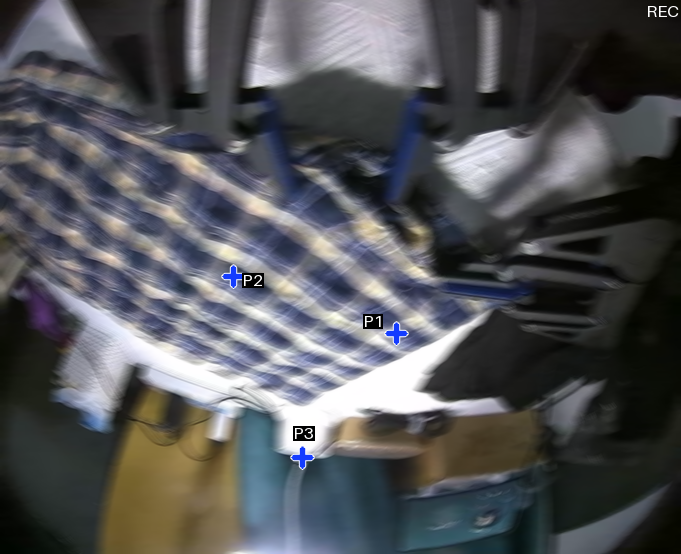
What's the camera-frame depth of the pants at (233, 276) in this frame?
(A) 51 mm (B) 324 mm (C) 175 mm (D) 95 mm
C
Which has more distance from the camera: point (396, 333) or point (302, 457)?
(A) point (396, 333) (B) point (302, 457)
B
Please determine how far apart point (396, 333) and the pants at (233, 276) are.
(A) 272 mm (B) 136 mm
B
